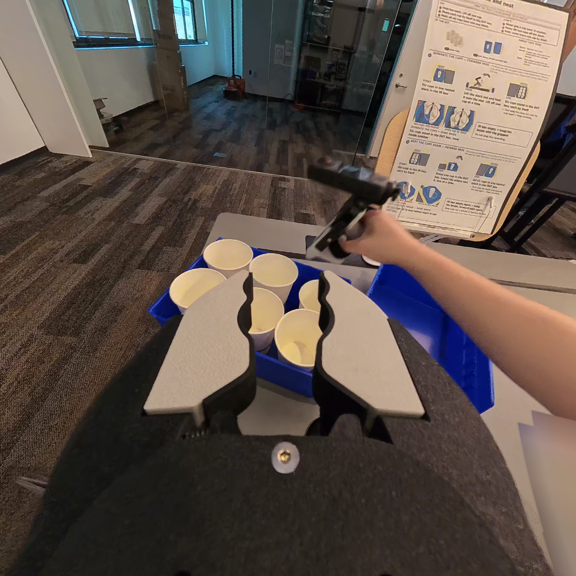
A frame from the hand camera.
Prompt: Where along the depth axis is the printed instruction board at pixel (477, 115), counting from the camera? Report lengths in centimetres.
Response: roughly 49.2 cm

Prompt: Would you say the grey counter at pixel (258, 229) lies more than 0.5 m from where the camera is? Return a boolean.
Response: true

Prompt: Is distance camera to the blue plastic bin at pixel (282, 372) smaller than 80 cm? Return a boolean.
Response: true

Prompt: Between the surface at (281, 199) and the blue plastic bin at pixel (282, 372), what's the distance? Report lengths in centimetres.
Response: roughly 233.4 cm

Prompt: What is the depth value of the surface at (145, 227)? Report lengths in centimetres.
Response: roughly 182.1 cm

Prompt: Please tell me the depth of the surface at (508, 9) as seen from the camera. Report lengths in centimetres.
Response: roughly 46.3 cm

